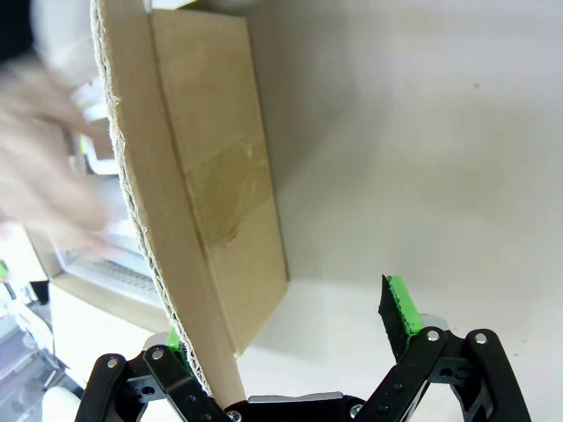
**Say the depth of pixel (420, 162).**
Pixel (420, 162) sits about 0.203 meters away.

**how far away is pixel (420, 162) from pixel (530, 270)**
About 0.122 meters apart.

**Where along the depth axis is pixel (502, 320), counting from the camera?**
Somewhere near 0.213 meters.

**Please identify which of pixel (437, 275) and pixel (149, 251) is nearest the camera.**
That would be pixel (149, 251).

